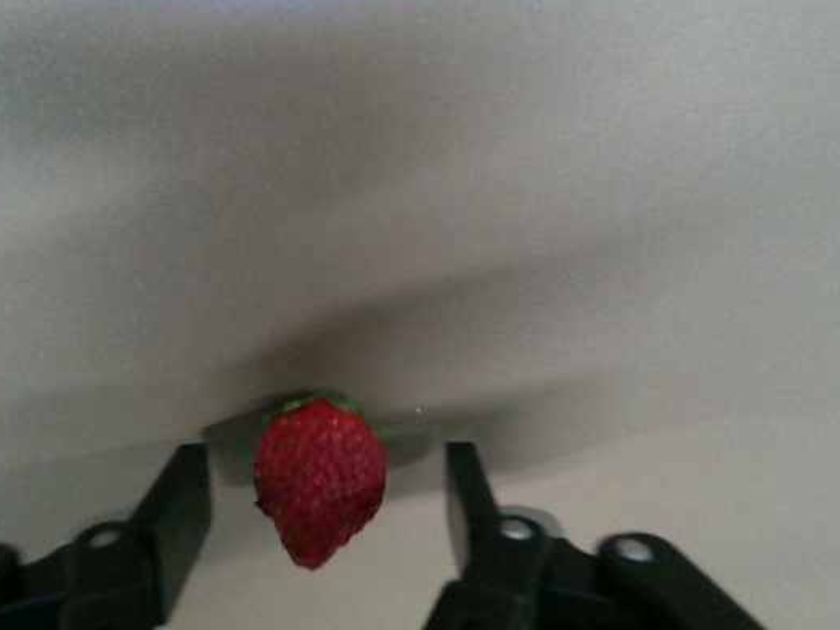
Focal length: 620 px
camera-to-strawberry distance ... 5.4 inches
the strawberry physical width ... 1.1 inches
